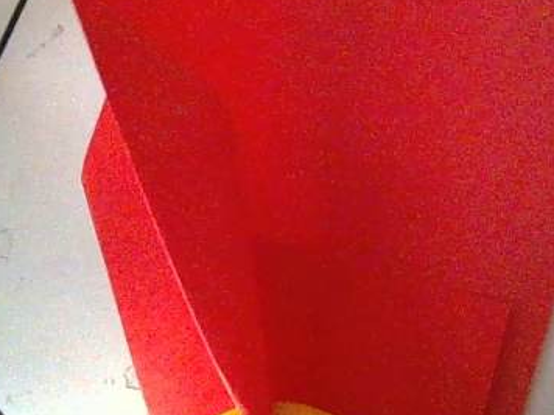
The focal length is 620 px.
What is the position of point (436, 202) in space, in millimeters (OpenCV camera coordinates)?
(23, -1, 92)

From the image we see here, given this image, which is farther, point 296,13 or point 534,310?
point 296,13

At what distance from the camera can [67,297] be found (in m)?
0.130

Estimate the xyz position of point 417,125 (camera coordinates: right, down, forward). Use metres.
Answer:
(0.022, -0.013, 0.095)

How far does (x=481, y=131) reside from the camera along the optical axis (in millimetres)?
90

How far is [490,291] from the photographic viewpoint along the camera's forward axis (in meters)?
0.086

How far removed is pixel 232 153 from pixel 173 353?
0.125ft

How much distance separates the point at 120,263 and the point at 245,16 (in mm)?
54

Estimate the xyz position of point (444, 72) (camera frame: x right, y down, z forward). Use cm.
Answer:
(2.5, -2.1, 9.5)

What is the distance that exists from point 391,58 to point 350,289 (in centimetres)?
3.7

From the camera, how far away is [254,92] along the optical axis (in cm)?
11.1

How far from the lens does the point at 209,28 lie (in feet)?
0.392

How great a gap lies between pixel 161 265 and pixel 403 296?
0.157 feet

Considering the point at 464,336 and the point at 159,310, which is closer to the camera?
the point at 464,336

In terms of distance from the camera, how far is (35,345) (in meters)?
0.132

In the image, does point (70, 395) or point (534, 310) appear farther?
point (70, 395)

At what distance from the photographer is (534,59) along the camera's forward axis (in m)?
0.089

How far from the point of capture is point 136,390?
0.115m

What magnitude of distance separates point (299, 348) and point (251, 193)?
2.8 centimetres

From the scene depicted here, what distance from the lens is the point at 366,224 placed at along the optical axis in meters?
0.096

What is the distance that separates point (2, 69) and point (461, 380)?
13.7 centimetres
